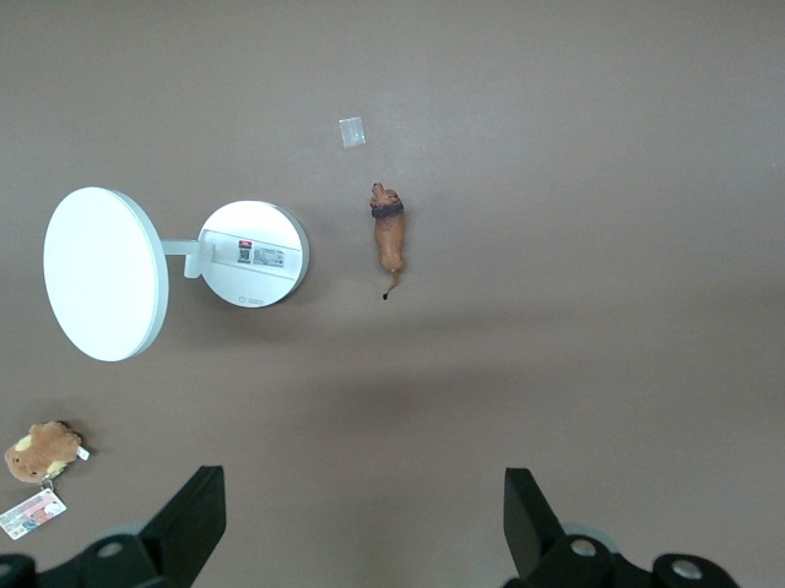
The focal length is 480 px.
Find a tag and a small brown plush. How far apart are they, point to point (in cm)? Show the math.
Tag: at (39, 508), depth: about 60.7 cm
Small brown plush: at (42, 453), depth: about 56.2 cm
Offset in the image plane: about 9.3 cm
Depth offset = 60.7 - 56.2 = 4.5 cm
Total distance = sqrt(offset in the image plane^2 + depth offset^2) = sqrt(9.3^2 + 4.5^2) = 10.3 cm
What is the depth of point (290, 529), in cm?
61.5
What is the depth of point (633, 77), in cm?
51.0
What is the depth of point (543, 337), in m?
0.563
